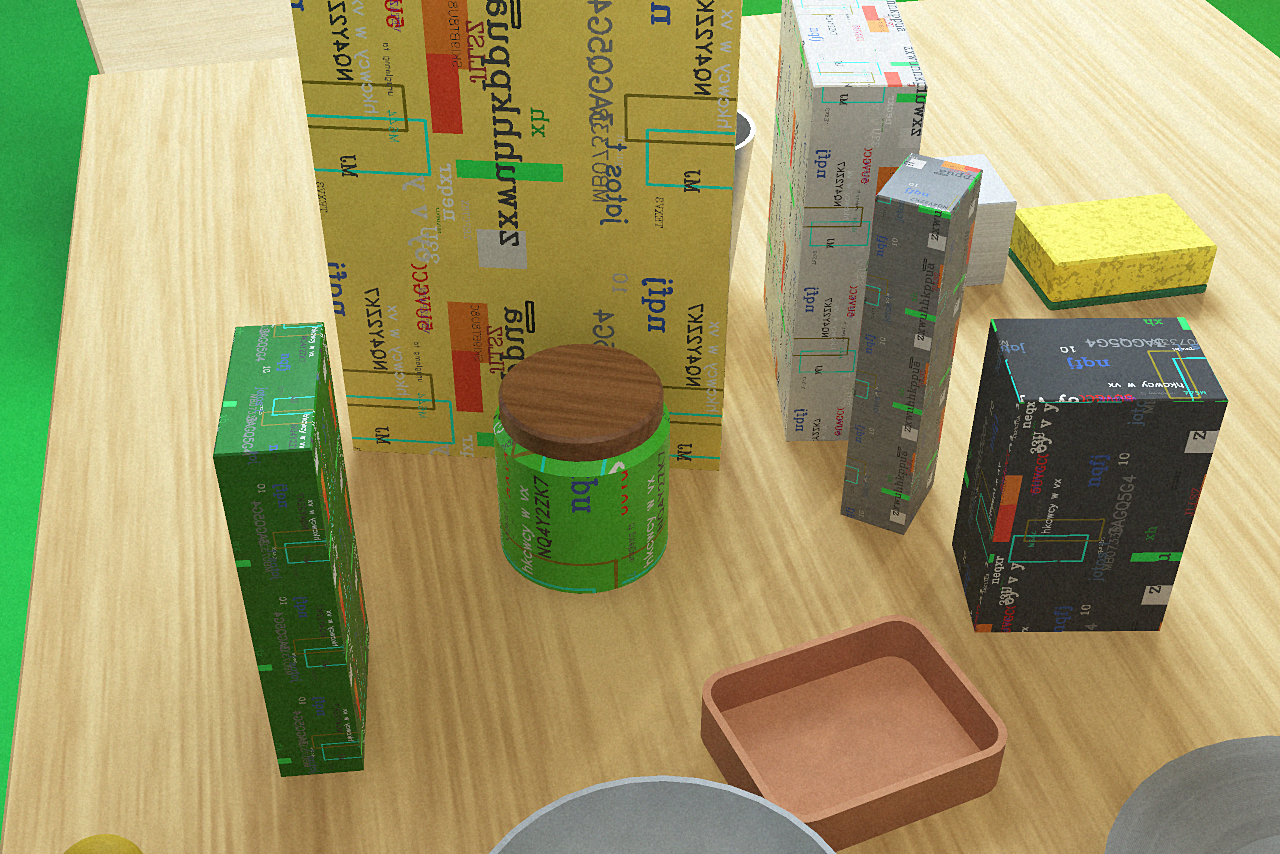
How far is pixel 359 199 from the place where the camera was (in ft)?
2.61

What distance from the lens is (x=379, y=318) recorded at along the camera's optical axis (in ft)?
2.76

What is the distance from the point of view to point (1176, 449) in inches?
28.14

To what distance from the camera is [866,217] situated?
2.679 feet

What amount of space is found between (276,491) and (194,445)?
0.32 meters

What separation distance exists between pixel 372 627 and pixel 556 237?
22.1 centimetres

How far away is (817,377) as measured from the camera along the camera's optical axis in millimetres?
880

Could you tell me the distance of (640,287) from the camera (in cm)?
81.5

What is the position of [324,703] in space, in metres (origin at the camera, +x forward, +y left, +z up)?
(0.685, 0.139, -0.122)

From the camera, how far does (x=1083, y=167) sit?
3.849ft

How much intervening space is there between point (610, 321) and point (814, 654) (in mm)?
211

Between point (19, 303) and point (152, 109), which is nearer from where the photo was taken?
point (152, 109)

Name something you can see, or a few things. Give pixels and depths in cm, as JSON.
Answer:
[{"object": "tray", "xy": [855, 730], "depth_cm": 73.2}]

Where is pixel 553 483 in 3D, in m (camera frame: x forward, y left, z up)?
(0.757, 0.042, -0.028)

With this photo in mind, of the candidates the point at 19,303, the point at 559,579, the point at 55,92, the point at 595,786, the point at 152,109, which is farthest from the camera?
the point at 55,92

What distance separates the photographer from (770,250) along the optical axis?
98.2 cm

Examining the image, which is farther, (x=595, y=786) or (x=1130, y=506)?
(x=1130, y=506)

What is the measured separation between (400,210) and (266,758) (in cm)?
28.1
